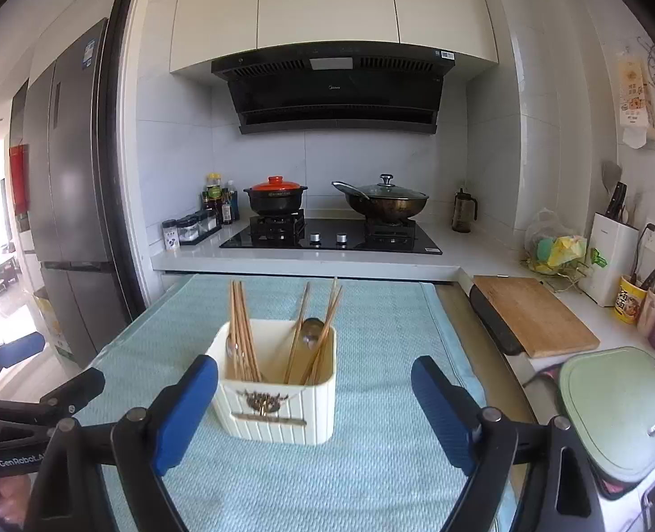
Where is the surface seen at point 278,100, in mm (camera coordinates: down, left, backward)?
(-705, 197, -1000)

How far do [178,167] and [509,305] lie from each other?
1219 millimetres

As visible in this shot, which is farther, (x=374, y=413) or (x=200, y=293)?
(x=200, y=293)

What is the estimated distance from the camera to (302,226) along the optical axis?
1.129 meters

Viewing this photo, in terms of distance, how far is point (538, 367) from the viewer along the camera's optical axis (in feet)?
1.087

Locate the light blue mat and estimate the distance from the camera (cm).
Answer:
(376,472), 27.3 cm

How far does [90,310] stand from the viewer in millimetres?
927

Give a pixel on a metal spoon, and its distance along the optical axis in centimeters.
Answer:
(311, 331), 37.3 centimeters

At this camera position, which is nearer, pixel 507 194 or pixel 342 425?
pixel 342 425

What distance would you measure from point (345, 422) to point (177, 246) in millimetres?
851

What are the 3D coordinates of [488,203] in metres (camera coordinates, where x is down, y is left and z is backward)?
(-0.256, -0.650, -0.954)

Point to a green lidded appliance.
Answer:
[618,409]

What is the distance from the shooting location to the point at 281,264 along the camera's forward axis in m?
0.806

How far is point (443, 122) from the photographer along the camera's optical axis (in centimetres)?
109.9

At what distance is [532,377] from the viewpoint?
325mm

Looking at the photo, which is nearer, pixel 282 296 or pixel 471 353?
pixel 471 353

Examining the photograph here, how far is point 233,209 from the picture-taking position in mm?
1281

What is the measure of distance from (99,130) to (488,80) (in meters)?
1.452

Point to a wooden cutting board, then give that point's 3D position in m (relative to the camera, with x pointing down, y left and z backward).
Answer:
(533, 315), at (0.096, -0.433, -0.451)

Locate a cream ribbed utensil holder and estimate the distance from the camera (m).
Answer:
(275,411), 0.281 m

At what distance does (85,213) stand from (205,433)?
0.985 m

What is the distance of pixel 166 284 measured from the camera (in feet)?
2.935
